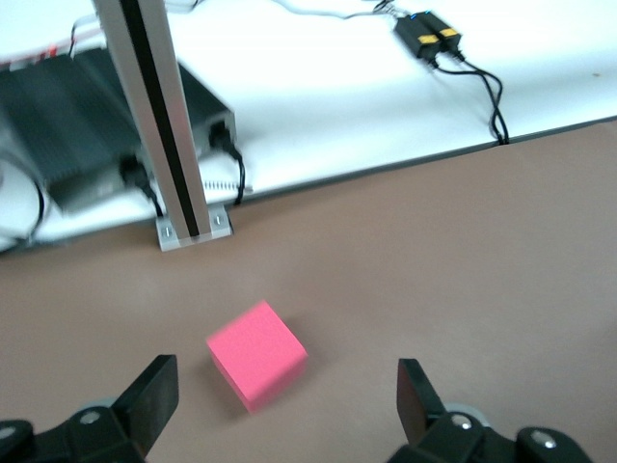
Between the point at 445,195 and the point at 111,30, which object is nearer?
the point at 111,30

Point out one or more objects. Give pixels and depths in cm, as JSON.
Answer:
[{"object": "pink block", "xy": [257, 354], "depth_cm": 30.5}]

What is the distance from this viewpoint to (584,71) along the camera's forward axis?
2.392 ft

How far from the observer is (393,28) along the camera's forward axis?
762 mm

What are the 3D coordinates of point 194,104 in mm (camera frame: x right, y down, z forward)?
(-153, -171, 485)

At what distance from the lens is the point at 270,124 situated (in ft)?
1.85

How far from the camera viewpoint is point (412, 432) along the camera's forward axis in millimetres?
126

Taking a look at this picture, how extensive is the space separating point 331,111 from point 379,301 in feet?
1.09

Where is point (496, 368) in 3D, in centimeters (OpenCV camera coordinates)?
(18.8, 13.5, 37.5)

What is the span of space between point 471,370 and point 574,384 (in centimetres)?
10.5

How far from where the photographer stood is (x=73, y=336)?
1.178ft

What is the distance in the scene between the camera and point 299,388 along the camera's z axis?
349 millimetres

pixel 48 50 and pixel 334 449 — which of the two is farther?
pixel 48 50

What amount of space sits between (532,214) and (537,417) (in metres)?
0.26

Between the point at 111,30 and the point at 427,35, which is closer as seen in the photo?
the point at 111,30

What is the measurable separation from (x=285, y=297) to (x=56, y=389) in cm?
22.4

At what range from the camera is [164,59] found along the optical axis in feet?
0.83

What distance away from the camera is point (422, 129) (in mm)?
589
